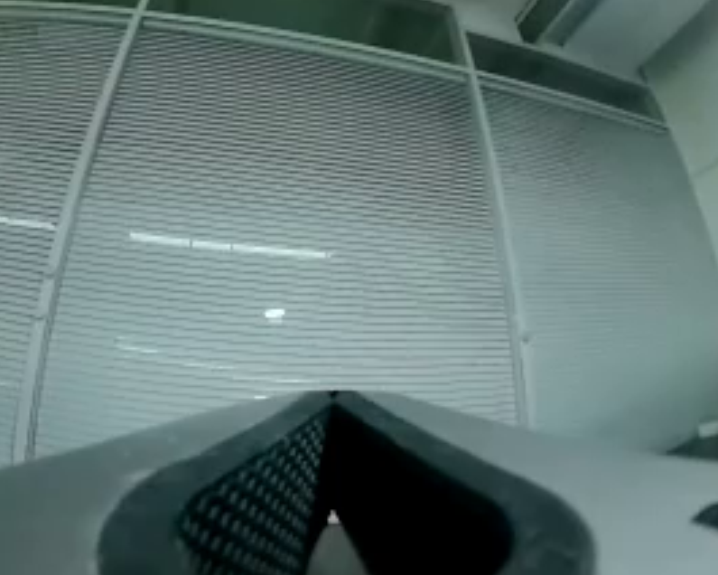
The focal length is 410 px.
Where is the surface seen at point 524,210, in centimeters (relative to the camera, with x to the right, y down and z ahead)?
(57.5, -25.0, 135.7)

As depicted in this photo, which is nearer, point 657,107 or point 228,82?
point 228,82

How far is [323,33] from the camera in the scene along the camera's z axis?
1317mm

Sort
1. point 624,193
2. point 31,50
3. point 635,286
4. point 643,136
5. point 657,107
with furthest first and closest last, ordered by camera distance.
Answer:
point 657,107 → point 643,136 → point 624,193 → point 635,286 → point 31,50

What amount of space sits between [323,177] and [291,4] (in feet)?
2.60

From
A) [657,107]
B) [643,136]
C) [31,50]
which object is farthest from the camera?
[657,107]

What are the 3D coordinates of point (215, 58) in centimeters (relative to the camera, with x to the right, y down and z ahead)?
(-47.1, -73.4, 113.7)

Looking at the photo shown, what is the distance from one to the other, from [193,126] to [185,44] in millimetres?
344

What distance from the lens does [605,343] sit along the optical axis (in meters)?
1.32

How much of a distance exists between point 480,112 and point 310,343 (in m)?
1.04

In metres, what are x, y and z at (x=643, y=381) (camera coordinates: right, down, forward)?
(0.994, 0.368, 1.332)

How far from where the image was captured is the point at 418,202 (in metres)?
1.24

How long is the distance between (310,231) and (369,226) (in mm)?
178

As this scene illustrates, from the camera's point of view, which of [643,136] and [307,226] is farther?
[643,136]

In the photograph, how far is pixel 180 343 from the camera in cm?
93.9

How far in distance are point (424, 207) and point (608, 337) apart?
0.79 meters

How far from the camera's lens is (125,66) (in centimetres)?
103.4

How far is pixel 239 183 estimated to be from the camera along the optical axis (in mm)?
1074

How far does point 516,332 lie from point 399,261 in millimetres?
417

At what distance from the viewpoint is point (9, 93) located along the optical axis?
89.6 centimetres

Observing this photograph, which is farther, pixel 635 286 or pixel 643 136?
pixel 643 136

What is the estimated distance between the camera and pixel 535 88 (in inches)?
60.11

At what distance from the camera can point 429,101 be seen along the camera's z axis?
4.467 feet
